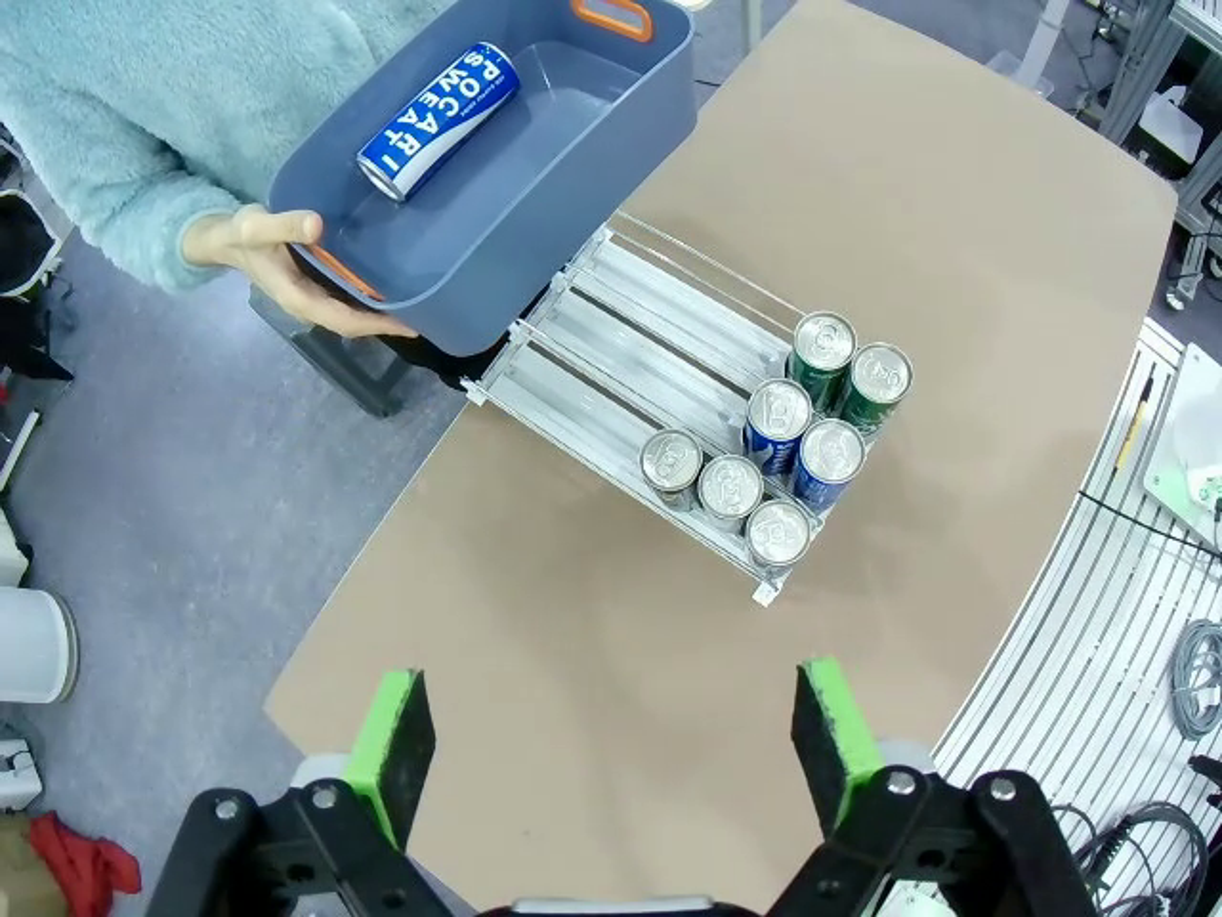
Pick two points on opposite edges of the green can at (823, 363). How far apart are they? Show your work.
Real span ≈ 4.7 cm
Endpoints: (791, 354), (846, 370)
Span in pixels = √((846 − 791)² + (370 − 354)²) = 57 px
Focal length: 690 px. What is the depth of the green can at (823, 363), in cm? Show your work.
Depth = focal length × real span / span in pixels = 690 × 4.7 / 57 = 56.9 cm
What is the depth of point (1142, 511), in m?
0.70
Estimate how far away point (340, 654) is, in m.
0.69
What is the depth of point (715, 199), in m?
0.73
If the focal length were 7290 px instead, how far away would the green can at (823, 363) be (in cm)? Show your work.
Depth = focal length × real span / span in pixels = 7290 × 4.7 / 57 = 601.1 cm
